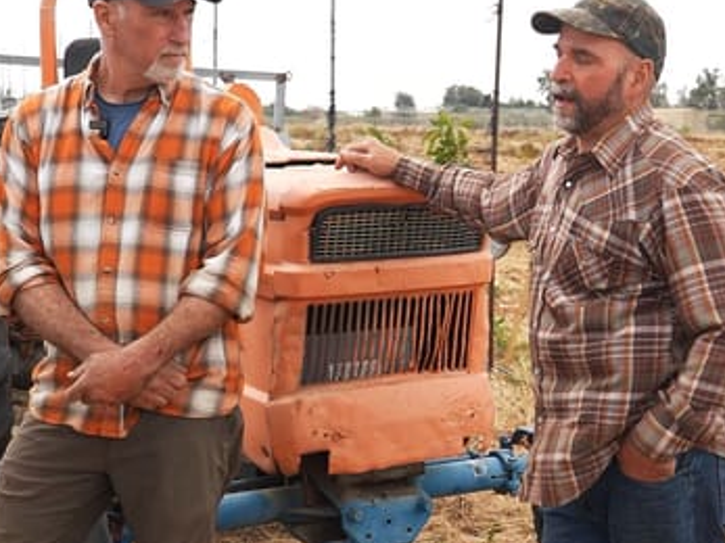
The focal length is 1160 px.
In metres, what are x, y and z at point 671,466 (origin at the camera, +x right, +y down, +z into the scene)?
(0.65, 0.41, 2.41)

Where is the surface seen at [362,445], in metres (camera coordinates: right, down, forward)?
(0.00, 0.49, 3.25)

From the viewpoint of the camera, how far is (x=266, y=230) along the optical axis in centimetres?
325

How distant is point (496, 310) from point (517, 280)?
6.98ft

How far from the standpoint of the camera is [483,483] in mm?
3534

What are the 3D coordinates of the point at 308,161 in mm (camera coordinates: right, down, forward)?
(-167, -338, 3579)

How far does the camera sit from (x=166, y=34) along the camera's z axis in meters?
2.44

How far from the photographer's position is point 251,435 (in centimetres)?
333

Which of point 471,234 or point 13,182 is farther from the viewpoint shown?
point 471,234

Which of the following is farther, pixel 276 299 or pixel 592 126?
pixel 276 299

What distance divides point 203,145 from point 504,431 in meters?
3.56

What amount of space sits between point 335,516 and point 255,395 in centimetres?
42

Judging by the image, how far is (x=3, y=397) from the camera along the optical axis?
12.6ft

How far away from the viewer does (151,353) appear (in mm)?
2347

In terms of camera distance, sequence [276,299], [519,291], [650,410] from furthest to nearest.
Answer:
[519,291], [276,299], [650,410]

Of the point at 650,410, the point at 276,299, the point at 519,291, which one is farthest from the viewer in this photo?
the point at 519,291

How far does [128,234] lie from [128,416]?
0.38 m

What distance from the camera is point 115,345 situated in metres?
2.41

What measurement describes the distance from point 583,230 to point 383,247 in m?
0.92

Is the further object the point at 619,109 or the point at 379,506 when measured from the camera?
the point at 379,506

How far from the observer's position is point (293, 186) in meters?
3.23

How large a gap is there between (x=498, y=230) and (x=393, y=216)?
1.17ft

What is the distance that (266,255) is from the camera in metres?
3.22
